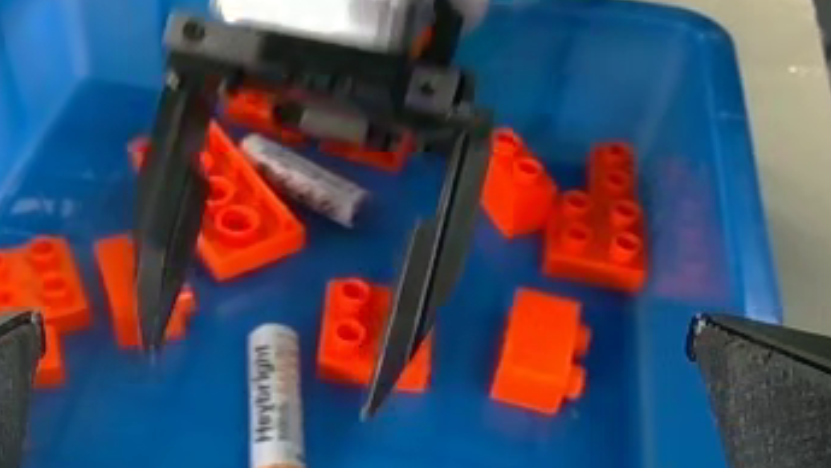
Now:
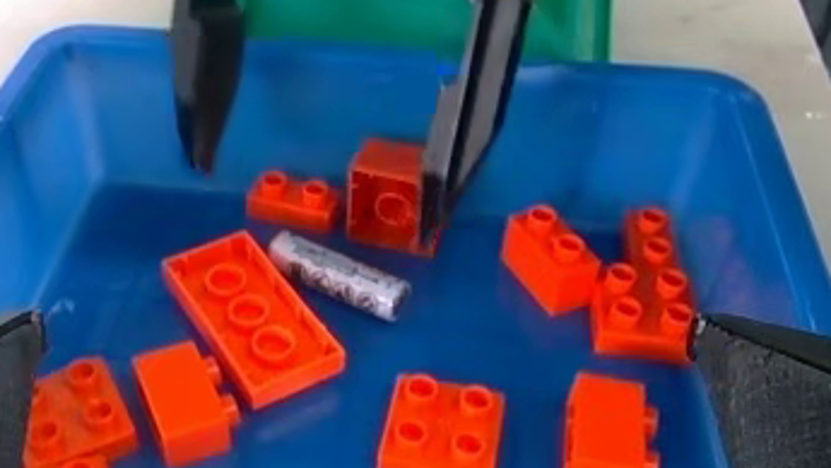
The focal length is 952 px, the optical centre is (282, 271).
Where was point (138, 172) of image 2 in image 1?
[121, 67]
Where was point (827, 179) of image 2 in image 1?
[797, 131]
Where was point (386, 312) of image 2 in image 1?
[345, 218]
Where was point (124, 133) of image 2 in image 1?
[110, 28]
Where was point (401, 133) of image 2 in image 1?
hidden
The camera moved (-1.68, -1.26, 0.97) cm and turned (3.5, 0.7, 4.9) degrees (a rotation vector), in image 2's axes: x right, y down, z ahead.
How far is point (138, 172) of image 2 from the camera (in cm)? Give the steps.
Same point in image 1: (121, 67)
Lens distortion: small
Without the rotation = (121, 67) rotated by (-3.5, -0.7, -4.9) degrees = (97, 141)
Shift in x = 97 - 138 = -41 px
Pixels from centre = 97 - 282 = -185 px
Depth = (focal length * move right - pixels from centre * move ahead) / shift = (952 * (-1.68) - (-185) * 0.97) / (-41) = (-1599.36 - (-179.45)) / (-41) = -1419.91 / (-41) = 34.6 cm
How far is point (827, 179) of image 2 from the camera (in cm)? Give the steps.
Same point in image 1: (797, 131)
Lens distortion: small
Without the rotation = (797, 131) rotated by (-3.5, -0.7, -4.9) degrees = (767, 148)
Shift in x = 767 - 827 = -60 px
Pixels from centre = 767 - 282 = 485 px
Depth = (focal length * move right - pixels from centre * move ahead) / shift = (952 * (-1.68) - 485 * 0.97) / (-60) = (-1599.36 - 470.45) / (-60) = -2069.81 / (-60) = 34.5 cm
